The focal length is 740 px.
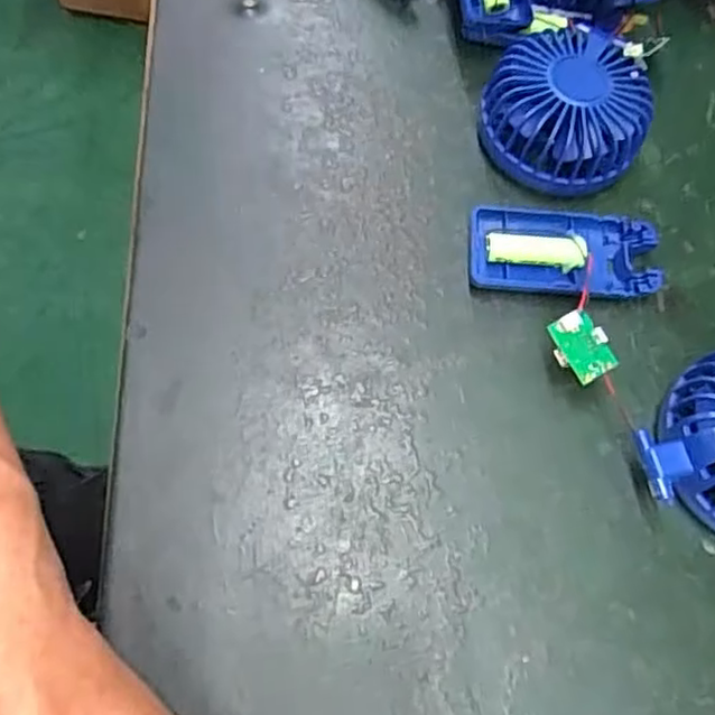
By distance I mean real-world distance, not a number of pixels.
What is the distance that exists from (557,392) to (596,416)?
0.068 ft

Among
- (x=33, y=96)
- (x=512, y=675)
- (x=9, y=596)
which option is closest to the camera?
(x=9, y=596)

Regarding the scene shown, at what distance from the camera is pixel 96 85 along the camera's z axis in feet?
4.054

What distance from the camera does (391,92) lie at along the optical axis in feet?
1.331

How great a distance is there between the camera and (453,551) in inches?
12.69

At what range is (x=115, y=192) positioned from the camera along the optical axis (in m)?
1.203

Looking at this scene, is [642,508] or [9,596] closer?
[9,596]

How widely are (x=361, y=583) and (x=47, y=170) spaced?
44.57 inches

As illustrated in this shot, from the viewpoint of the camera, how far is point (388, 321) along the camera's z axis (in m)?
0.357

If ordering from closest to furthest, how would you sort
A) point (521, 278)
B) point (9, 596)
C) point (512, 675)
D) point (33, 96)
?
point (9, 596) → point (512, 675) → point (521, 278) → point (33, 96)

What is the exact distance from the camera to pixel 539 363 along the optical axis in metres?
0.353

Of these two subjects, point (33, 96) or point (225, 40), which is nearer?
point (225, 40)

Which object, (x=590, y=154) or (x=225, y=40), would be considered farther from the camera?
(x=225, y=40)

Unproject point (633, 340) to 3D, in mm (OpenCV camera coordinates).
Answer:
(136, -9, 358)

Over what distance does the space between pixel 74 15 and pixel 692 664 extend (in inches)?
56.88

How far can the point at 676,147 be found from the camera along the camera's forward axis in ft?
1.317

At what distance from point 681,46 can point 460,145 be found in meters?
0.163

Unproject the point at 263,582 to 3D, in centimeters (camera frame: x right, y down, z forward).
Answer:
(-3.8, 9.2, 31.7)

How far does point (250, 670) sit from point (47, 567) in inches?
3.72

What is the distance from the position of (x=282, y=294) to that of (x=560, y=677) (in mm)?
206

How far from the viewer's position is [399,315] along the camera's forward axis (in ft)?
1.175

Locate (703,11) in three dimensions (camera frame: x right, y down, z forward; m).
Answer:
(0.219, -0.219, 0.440)

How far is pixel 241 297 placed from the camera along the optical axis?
0.363 metres
